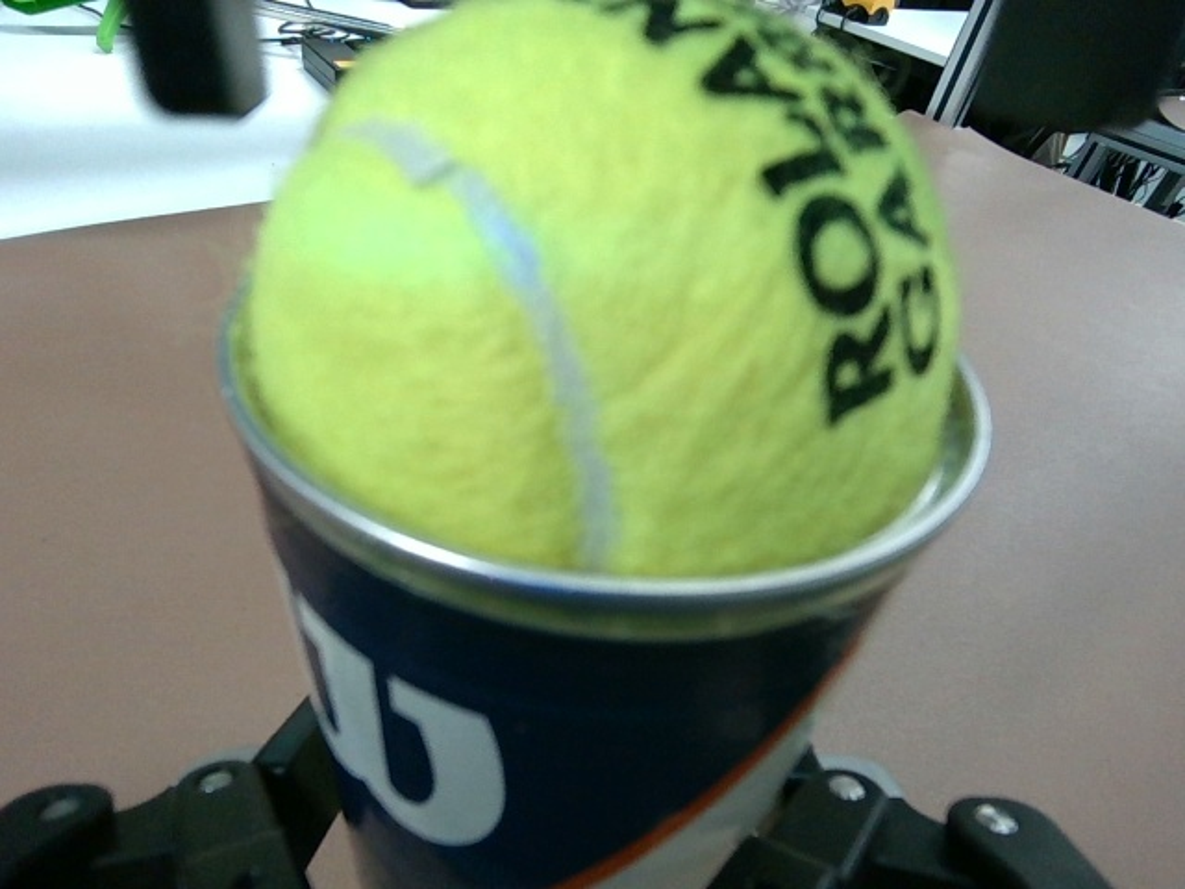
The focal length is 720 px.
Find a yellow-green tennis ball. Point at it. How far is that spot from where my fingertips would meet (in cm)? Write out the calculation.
Where the fingertips would meet: pixel (553, 723), depth ≈ 16.4 cm
Yellow-green tennis ball: pixel (602, 304), depth ≈ 6.3 cm
Forward = object depth - fingertip depth = 6.3 - 16.4 = -10.1 cm
Right of the fingertips ≈ 1.1 cm
Down from the fingertips ≈ -7.5 cm
Total distance = sqrt(forward^2 + right^2 + down^2) = sqrt((-10.1)^2 + 1.1^2 + (-7.5)^2) = 12.6 cm
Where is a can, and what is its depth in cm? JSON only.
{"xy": [561, 730], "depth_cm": 7.4}
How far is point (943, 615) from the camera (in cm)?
33.1
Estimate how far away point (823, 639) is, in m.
0.076
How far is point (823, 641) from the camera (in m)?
0.076
